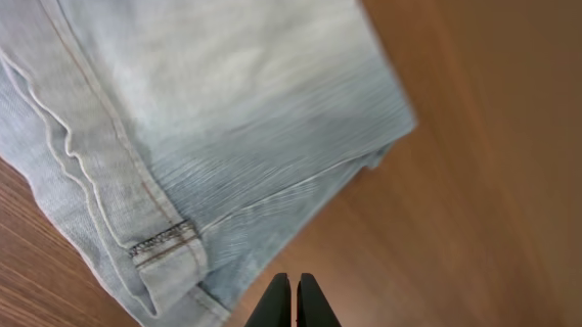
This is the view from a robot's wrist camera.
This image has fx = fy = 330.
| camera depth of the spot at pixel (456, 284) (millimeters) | 426 |
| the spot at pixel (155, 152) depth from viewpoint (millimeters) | 194 |
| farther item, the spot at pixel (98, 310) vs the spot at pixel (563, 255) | spot at pixel (563, 255) |
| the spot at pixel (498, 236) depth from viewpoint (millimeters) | 479 |
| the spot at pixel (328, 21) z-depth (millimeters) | 259 |
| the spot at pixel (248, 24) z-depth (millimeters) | 220 |
